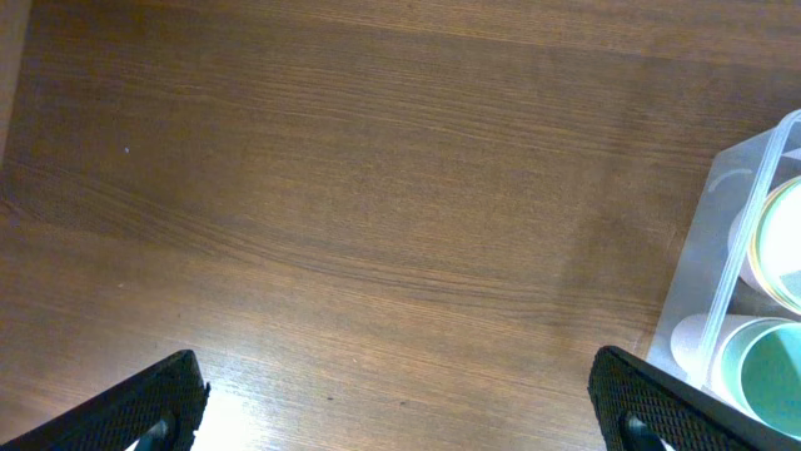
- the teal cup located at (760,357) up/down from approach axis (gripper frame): down by 0.144 m
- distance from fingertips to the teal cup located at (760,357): 0.338 m
